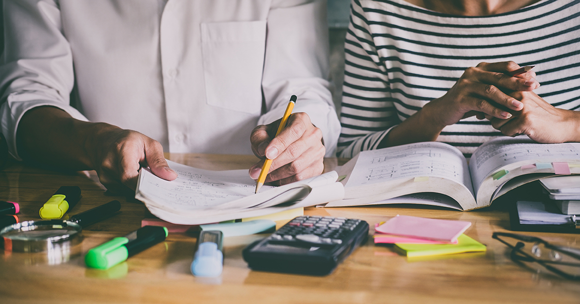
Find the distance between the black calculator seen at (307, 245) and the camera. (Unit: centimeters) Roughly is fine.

56

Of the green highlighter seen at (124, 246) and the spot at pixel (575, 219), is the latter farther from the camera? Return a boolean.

True

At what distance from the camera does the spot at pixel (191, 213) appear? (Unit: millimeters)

624

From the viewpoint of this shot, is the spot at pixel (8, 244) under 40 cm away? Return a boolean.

False

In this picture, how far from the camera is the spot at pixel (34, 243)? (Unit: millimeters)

595

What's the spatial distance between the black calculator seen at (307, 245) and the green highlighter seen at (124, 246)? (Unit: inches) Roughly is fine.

8

